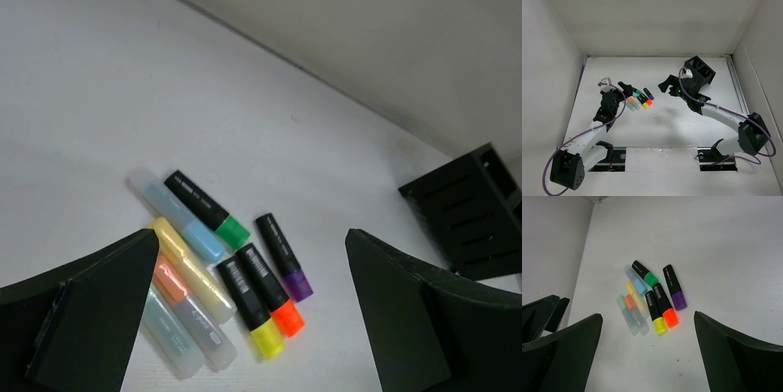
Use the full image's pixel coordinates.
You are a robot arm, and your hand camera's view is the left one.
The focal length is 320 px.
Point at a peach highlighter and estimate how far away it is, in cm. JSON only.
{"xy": [183, 297], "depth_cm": 28.4}
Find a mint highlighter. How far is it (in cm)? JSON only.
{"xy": [167, 326], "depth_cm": 27.3}
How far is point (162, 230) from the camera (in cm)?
29.5
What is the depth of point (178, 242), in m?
0.299
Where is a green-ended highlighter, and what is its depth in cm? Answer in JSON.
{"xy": [208, 210], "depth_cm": 33.1}
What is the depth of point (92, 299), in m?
0.095
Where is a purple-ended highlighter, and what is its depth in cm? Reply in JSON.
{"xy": [284, 258], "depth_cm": 35.7}
